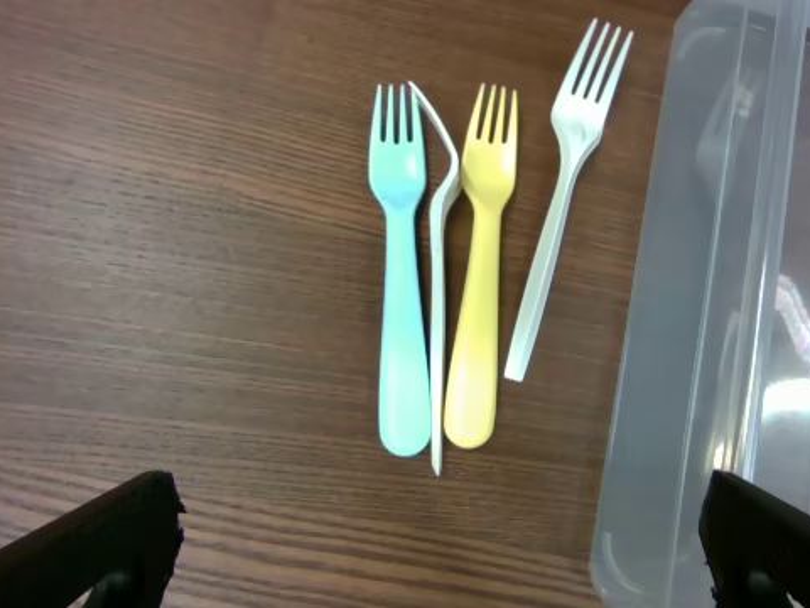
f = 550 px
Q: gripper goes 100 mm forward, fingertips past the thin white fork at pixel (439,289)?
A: No
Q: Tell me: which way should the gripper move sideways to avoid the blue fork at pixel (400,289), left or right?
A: Right
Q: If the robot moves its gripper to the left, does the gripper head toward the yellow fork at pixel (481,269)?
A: No
